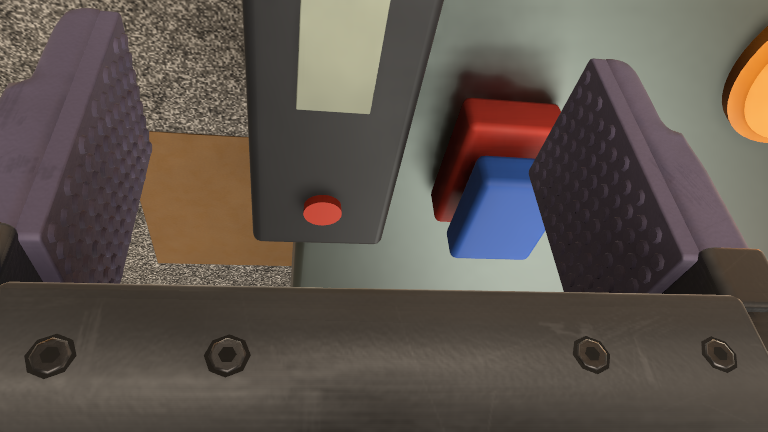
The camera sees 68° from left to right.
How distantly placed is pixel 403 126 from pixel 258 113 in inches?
2.05

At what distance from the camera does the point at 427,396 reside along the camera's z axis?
63 mm

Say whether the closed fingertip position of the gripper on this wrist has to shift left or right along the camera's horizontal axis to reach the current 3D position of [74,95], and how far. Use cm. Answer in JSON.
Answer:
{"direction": "left", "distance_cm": 4.4}

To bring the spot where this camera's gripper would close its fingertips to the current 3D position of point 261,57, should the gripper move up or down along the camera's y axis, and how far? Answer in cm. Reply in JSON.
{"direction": "up", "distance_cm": 2.5}

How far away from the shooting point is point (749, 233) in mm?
313

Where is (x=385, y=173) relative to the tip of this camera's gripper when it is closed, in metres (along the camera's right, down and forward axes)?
(0.006, 0.008, 0.099)

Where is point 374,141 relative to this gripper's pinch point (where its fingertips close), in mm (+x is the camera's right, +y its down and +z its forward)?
(2, -3, 84)

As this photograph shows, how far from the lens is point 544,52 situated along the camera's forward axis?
8.04 inches

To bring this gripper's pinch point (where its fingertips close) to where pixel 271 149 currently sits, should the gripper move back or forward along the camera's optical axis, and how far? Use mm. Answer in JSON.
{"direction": "forward", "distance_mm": 83}

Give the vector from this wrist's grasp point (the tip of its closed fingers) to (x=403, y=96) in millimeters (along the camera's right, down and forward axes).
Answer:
(12, -16, 67)

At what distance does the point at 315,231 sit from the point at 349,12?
0.371ft

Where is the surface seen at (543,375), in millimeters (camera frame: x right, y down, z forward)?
(19, 19, 67)

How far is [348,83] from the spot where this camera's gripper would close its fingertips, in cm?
6.3

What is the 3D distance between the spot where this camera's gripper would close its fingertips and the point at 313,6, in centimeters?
5.3

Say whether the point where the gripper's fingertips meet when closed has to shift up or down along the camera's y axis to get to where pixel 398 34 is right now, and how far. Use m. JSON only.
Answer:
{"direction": "up", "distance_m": 0.031}

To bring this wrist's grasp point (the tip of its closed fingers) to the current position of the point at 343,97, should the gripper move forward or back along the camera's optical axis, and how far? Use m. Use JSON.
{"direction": "forward", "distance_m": 0.064}

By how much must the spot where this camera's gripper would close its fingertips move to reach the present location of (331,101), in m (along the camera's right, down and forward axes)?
(-0.013, -0.014, 0.065)

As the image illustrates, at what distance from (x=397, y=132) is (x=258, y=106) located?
0.05 metres

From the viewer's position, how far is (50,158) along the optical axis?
83mm

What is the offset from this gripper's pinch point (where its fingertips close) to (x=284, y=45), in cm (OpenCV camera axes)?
(-2.6, -2.8, 4.7)
